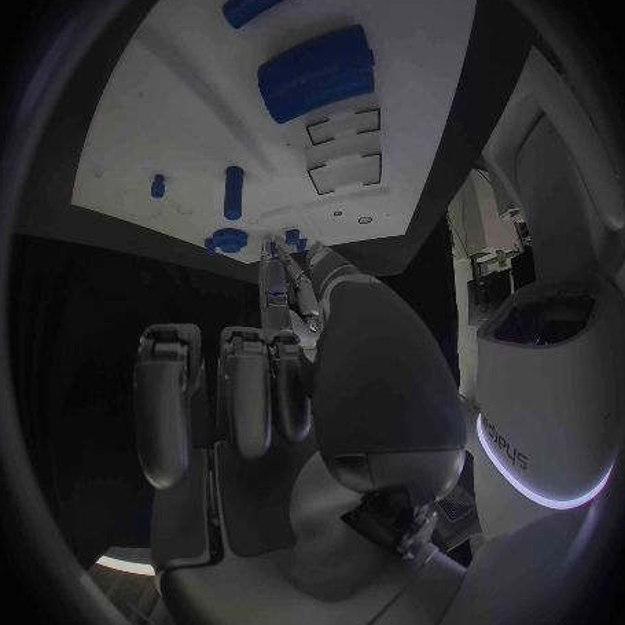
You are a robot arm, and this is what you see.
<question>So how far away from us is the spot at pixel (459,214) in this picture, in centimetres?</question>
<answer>That's 133.0 centimetres.</answer>
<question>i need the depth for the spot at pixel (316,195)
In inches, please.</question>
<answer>I'd estimate 8.6 inches.</answer>
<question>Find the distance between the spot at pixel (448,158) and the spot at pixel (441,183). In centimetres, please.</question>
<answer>It comes to 4.8 centimetres.</answer>
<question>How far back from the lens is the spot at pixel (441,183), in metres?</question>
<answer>Roughly 0.186 metres from the viewpoint.</answer>
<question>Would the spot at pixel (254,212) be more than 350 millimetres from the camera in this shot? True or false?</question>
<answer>False.</answer>
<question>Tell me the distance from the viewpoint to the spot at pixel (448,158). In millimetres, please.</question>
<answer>Approximately 143 millimetres.</answer>
